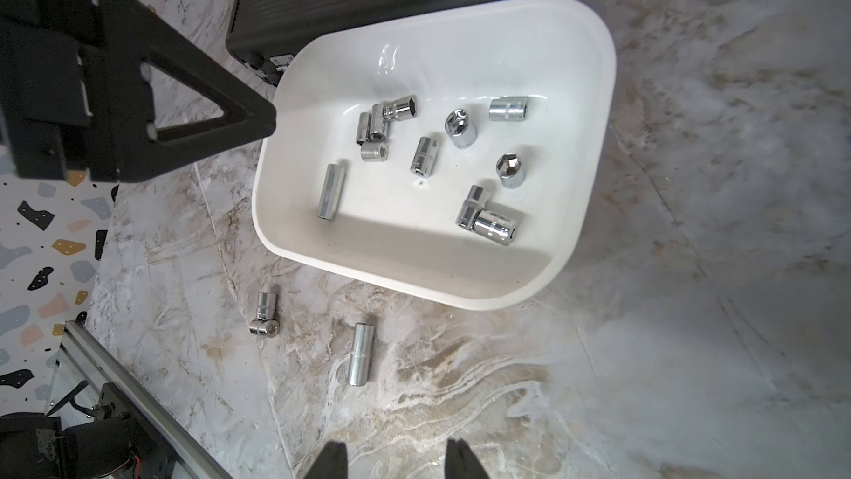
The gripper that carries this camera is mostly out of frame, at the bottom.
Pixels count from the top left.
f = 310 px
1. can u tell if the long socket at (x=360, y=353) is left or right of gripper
left
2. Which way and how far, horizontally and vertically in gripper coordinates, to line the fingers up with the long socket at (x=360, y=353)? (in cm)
left: 3.2 and down: 8.2
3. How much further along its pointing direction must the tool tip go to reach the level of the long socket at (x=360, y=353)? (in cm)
14.6
